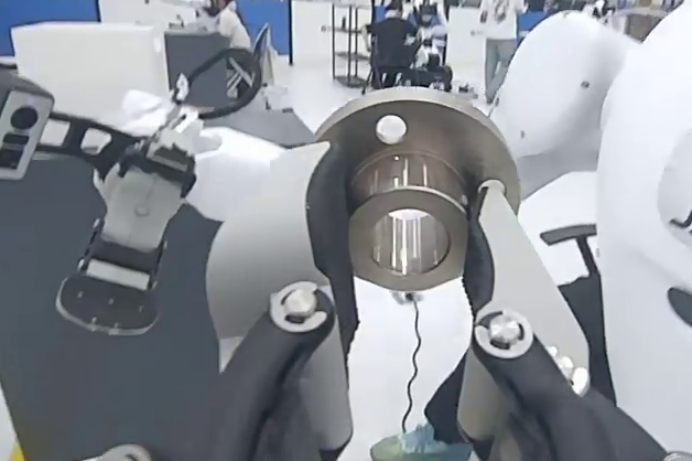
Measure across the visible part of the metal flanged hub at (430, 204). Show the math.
Physical size: about 5.0 cm
Opposite edges: (398, 89), (451, 278)
Size in the image = sqrt((451 - 398)^2 + (278 - 89)^2) = 196 px
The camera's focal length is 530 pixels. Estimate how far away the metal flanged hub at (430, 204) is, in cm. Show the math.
Distance = focal length * physical size / size in the image = 530 * 5.0 / 196 = 13.5 cm
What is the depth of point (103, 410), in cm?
126.2
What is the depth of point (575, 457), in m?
0.071
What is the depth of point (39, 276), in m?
1.068
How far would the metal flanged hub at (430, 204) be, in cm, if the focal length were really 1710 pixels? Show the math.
Distance = focal length * physical size / size in the image = 1710 * 5.0 / 196 = 43.6 cm
